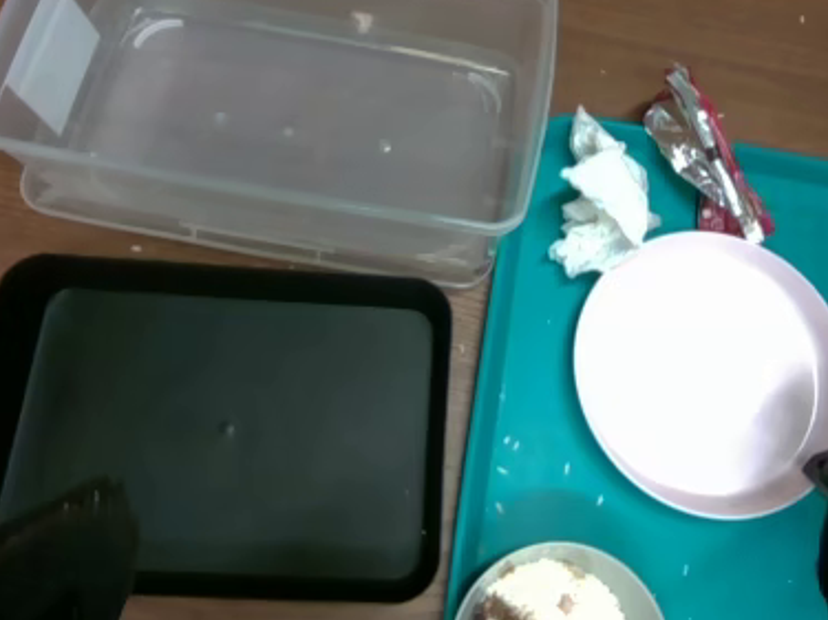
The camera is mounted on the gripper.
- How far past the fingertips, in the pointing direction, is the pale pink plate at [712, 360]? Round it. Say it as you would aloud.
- thirty-three centimetres
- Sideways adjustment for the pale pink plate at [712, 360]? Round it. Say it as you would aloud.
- right fifteen centimetres
